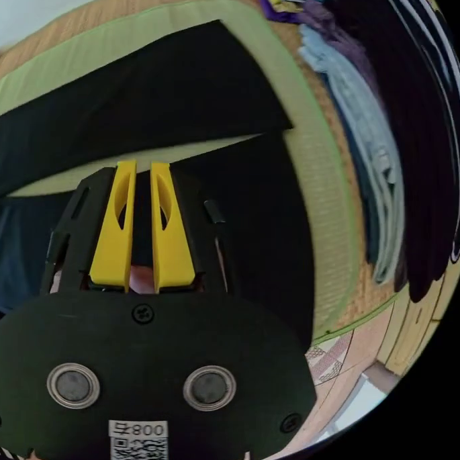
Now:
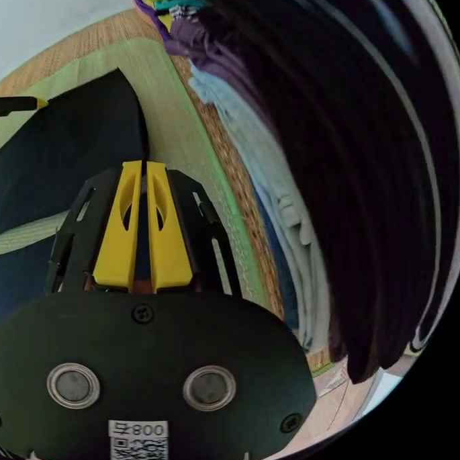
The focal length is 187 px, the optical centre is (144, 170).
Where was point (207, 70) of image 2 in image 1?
[330, 45]
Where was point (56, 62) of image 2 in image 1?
[134, 5]
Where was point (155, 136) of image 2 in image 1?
[273, 86]
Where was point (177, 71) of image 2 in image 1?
[279, 38]
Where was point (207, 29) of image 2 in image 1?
[334, 15]
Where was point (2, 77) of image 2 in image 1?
[57, 15]
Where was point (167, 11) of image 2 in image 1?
out of view
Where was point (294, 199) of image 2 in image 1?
[389, 150]
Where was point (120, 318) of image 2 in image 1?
on the gripper
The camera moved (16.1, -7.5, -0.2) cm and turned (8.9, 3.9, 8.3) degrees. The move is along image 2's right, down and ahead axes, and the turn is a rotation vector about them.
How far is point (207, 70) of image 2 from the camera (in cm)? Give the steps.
Match in image 1: (330, 45)
Lens distortion: too large to triangulate
Depth ≈ 19.6 cm
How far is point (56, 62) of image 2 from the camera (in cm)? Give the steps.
Match in image 1: (134, 5)
Lens distortion: too large to triangulate
Depth ≈ 53.2 cm
